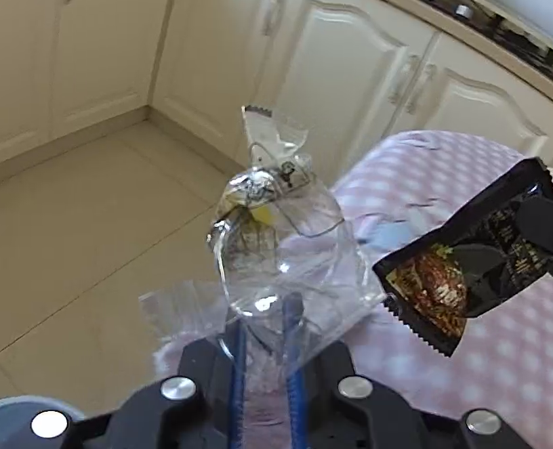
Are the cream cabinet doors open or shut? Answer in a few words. They are shut.
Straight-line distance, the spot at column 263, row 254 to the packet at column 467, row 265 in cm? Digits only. 9.6
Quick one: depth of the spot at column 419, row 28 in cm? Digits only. 87.6
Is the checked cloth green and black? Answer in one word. No
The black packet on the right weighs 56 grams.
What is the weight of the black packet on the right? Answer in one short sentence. The black packet weighs 56 grams.
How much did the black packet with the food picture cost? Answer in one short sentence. I can't tell its price from the photo.
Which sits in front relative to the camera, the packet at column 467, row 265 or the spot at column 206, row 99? packet at column 467, row 265
